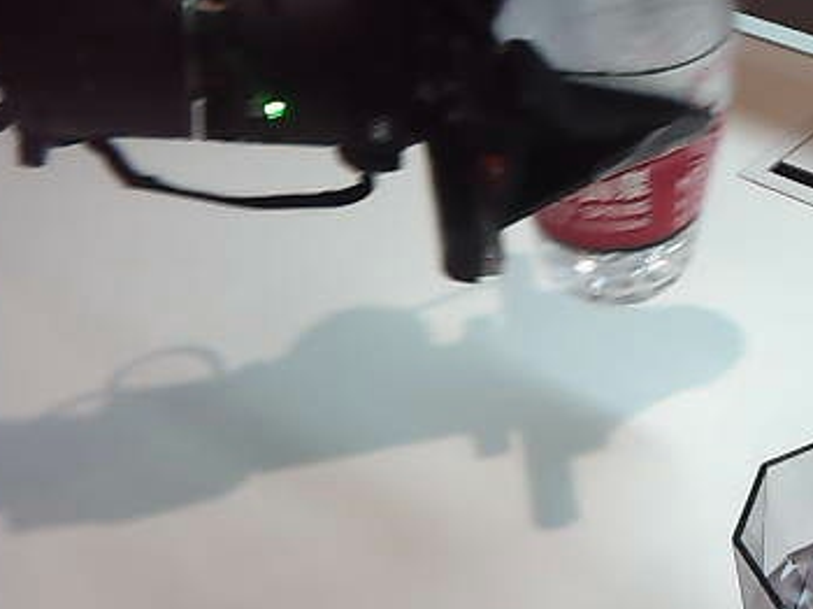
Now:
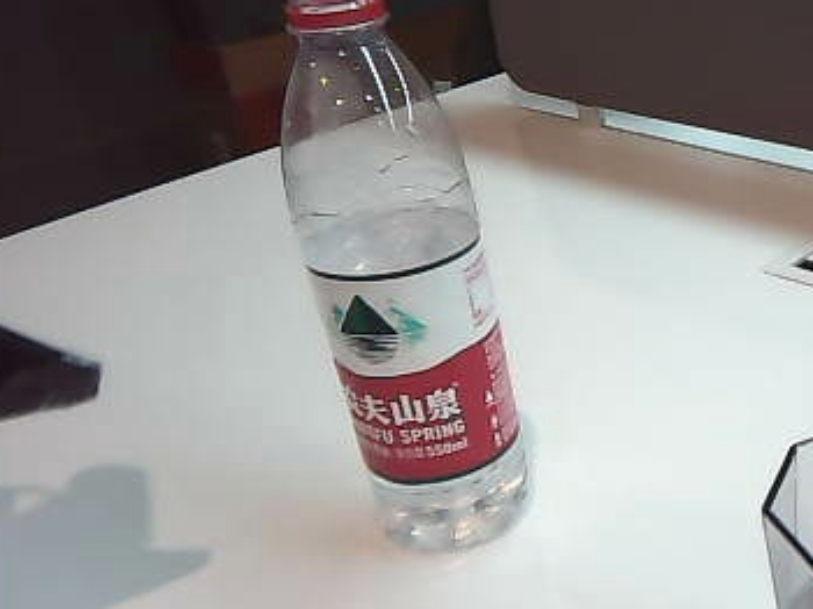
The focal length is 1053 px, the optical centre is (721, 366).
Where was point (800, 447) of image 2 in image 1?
[769, 467]
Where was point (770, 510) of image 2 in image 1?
[739, 540]
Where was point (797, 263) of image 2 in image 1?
[773, 167]
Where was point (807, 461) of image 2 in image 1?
[775, 480]
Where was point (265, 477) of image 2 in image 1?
[249, 408]
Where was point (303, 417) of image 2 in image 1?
[279, 338]
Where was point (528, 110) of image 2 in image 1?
out of view
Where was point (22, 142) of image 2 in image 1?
out of view
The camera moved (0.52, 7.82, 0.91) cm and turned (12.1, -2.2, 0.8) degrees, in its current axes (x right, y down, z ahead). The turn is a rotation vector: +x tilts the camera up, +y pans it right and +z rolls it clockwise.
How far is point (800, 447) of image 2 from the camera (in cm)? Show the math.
Match in image 1: (769, 467)
Lens distortion: small
Without the rotation = (769, 467) rotated by (-12.1, 2.2, -0.8) degrees = (816, 699)
Shift in y = 699 − 447 = 252 px
Pixels from centre = 699 − 366 = 333 px
Depth = (focal length × move down − pixels from centre × move ahead) / shift = (1053 × 7.82 − 333 × 0.91) / 252 = (8234.46 − 303.03) / 252 = 7931.43 / 252 = 31.5 cm
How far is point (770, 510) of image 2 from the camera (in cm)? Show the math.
Match in image 1: (739, 540)
Lens distortion: small
Without the rotation = (739, 540) rotated by (-12.1, 2.2, -0.8) degrees = (786, 780)
Shift in y = 780 − 510 = 270 px
Pixels from centre = 780 − 366 = 414 px
Depth = (focal length × move down − pixels from centre × move ahead) / shift = (1053 × 7.82 − 414 × 0.91) / 270 = (8234.46 − 376.74) / 270 = 7857.72 / 270 = 29.1 cm
